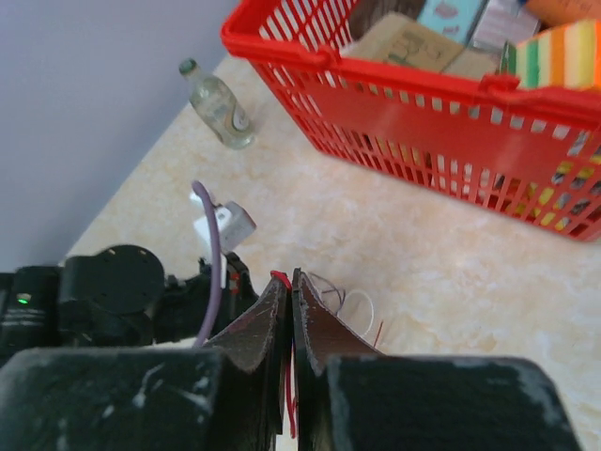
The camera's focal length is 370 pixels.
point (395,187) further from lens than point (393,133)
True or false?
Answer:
true
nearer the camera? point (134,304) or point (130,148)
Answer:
point (134,304)
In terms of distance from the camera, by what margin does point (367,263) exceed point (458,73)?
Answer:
4.1 inches
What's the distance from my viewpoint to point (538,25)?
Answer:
17.0 inches
